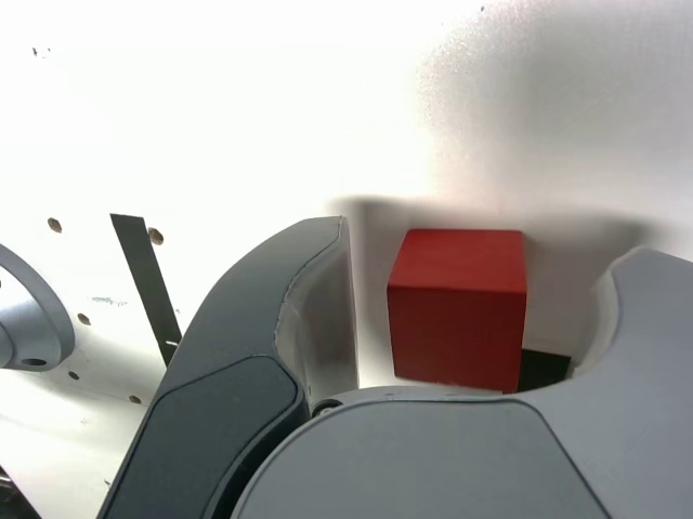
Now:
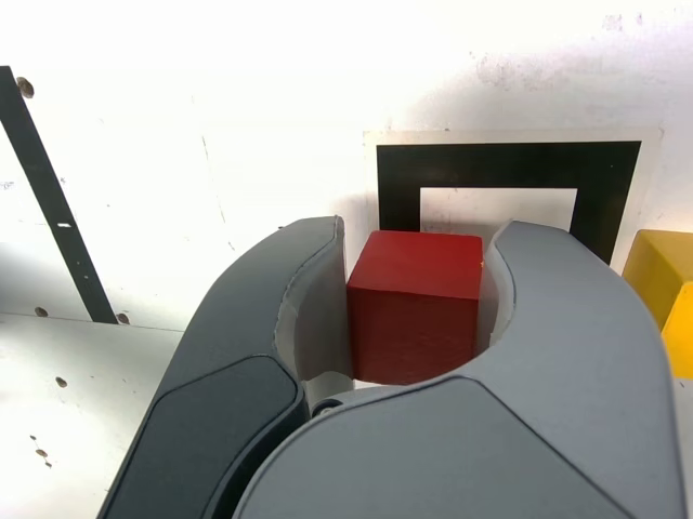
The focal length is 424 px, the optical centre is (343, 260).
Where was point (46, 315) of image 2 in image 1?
[139, 402]
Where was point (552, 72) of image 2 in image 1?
out of view
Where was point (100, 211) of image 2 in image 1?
hidden
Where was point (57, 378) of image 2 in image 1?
hidden
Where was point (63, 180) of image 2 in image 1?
[178, 310]
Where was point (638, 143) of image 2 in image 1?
out of view
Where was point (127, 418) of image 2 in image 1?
hidden
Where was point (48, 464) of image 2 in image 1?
hidden
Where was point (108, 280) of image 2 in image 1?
hidden
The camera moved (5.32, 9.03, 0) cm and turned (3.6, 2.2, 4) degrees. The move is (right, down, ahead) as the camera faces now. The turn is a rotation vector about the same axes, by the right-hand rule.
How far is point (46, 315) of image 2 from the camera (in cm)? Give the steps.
Same point in image 1: (139, 402)
Lens distortion: small
Corrected for the turn = (139, 402) rotated by (-3.6, -2.2, -4) degrees = (125, 451)
Parallax in y = 451 - 315 = 136 px
Pixels from centre = 451 - 260 = 191 px
Depth = (focal length × move down - pixels from centre × move ahead) / parallax = (424 × 9.03 - 191 × 0) / 136 = (3828.72 - 0) / 136 = 3828.72 / 136 = 28.2 cm
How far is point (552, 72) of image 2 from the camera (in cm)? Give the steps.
Same point in image 1: out of view, so can't triangulate
Depth ≈ 14.9 cm
